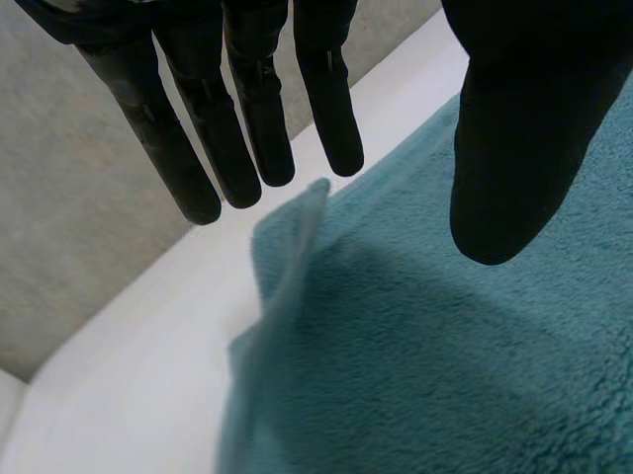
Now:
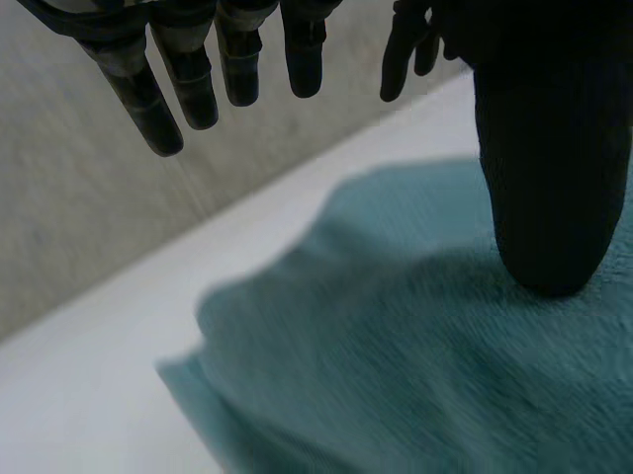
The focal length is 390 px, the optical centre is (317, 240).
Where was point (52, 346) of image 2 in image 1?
[241, 225]
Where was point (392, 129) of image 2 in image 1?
out of view
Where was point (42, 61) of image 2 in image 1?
out of view
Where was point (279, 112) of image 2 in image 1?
out of view
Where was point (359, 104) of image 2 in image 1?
out of view
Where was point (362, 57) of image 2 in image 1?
out of view
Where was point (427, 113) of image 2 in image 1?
out of view
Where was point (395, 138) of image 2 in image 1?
out of view
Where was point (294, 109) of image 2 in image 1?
out of view
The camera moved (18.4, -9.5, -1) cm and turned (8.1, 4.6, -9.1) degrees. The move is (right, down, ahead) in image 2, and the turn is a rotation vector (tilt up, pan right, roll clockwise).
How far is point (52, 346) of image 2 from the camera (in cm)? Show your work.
Same point in image 1: (241, 225)
Lens distortion: small
With the camera's turn undone = (241, 225) rotated by (-8.1, -4.6, 9.1) degrees = (207, 266)
Disparity in x = 207 − 52 = 155 px
Pixels from centre = 207 − 317 = -110 px
Depth = (focal length × move right − pixels from centre × move ahead) / disparity = (390 × 18.4 − (-110) × (-1)) / 155 = (7176 − 110) / 155 = 7066 / 155 = 45.6 cm
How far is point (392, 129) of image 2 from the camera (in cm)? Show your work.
Same point in image 1: out of view, so can't triangulate
Depth ≈ 69.0 cm
